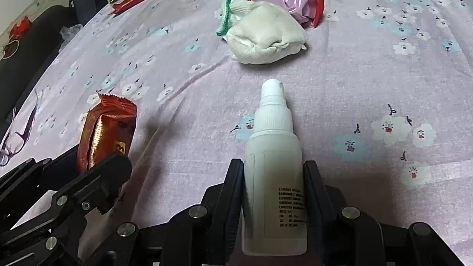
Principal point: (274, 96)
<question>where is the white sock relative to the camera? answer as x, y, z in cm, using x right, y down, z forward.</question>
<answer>(-0.5, -5.0, 16.6)</answer>
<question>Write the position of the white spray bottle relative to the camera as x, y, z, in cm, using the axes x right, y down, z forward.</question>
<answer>(0.2, 1.5, 11.4)</answer>
